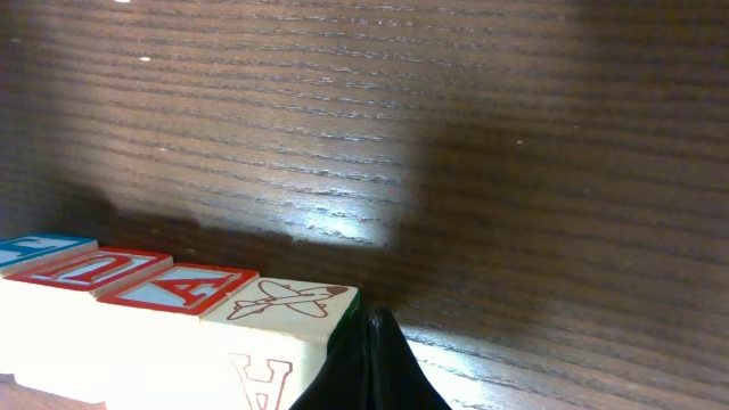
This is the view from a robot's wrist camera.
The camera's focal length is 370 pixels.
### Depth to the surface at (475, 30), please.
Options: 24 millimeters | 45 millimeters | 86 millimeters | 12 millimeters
86 millimeters

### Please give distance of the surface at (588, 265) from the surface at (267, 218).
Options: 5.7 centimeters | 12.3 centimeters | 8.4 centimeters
8.4 centimeters

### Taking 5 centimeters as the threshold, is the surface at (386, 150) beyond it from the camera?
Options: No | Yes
Yes

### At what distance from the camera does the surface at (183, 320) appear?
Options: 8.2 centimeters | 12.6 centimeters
8.2 centimeters

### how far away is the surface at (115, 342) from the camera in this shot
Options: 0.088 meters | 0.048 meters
0.088 meters

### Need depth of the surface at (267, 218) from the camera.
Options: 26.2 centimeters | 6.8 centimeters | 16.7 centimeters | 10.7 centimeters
10.7 centimeters

